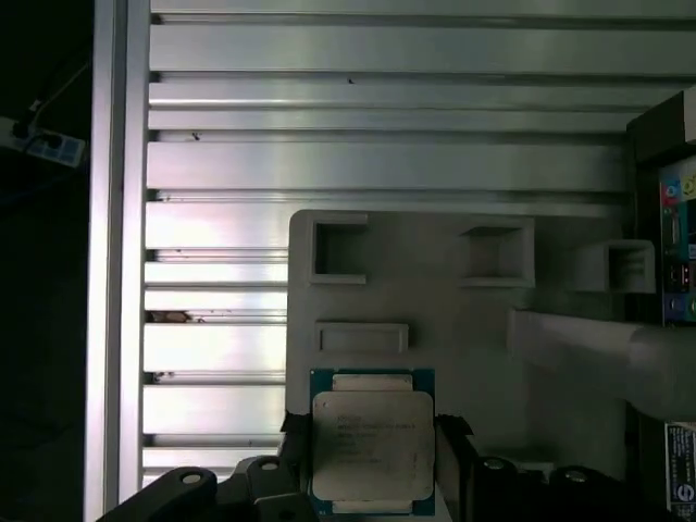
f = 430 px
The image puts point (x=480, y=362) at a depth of 27.3 centimetres.
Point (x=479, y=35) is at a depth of 28.6 centimetres.
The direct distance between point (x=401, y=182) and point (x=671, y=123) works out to 15.4 centimetres.
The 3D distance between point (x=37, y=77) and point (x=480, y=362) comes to 132.7 centimetres.
